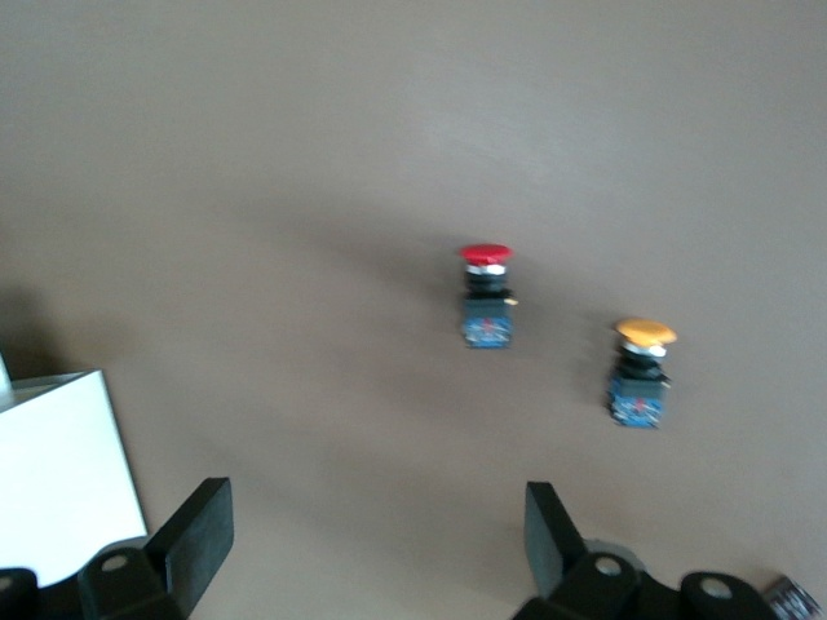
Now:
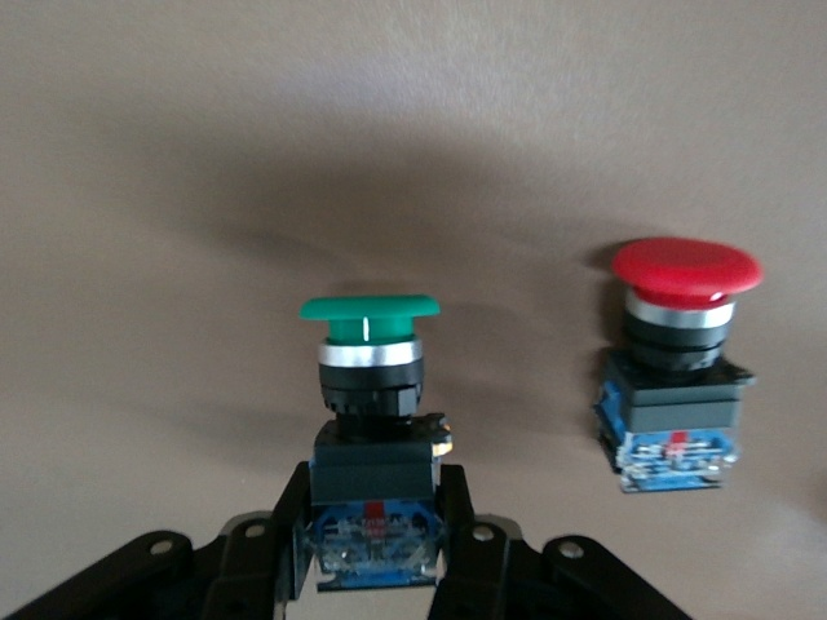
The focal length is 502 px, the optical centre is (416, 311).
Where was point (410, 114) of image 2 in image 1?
[386, 191]
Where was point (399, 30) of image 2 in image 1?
[382, 162]
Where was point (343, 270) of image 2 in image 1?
[358, 251]
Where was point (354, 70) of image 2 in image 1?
[366, 175]
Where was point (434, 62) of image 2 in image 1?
[395, 173]
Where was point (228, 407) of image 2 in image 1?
[306, 311]
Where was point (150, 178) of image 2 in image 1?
[287, 212]
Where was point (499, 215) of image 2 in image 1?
[420, 230]
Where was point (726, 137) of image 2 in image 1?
[507, 203]
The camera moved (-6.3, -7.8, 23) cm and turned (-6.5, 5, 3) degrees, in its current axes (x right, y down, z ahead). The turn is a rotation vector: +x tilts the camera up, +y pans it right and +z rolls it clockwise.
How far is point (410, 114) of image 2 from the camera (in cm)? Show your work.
Match in image 1: (386, 191)
Lens distortion: small
Corrected for the turn = (386, 191) rotated by (6.5, -5, -3) degrees = (332, 130)
Shift in x = 332 - 410 = -78 px
Pixels from centre = 332 - 416 = -84 px
Depth = (focal length * move right - pixels from centre * move ahead) / shift = (502 * (-6.3) - (-84) * 23) / (-78) = (-3162.6 - (-1932)) / (-78) = -1230.6 / (-78) = 15.8 cm
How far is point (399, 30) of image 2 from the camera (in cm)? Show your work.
Match in image 1: (382, 162)
Lens distortion: small
Corrected for the turn = (382, 162) rotated by (6.5, -5, -3) degrees = (325, 99)
Shift in x = 325 - 399 = -74 px
Pixels from centre = 325 - 416 = -91 px
Depth = (focal length * move right - pixels from centre * move ahead) / shift = (502 * (-6.3) - (-91) * 23) / (-74) = (-3162.6 - (-2093)) / (-74) = -1069.6 / (-74) = 14.5 cm
